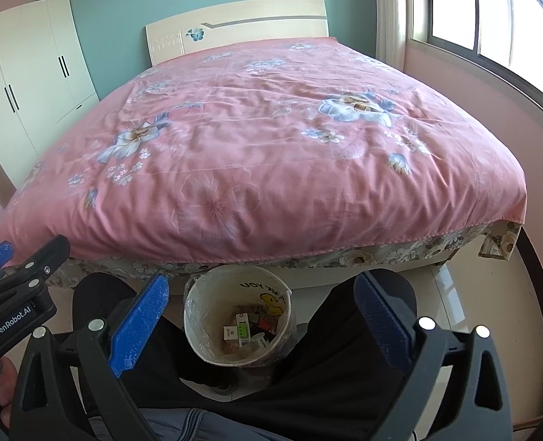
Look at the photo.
The point at <309, 190> lies at roughly 362 mm from the camera.
From where the picture was taken, the point at <266, 325> is about 670 mm away.
The camera sees the point at <440, 194> at a depth of 356 mm.
The depth of the point at <318, 286> is 823 mm.
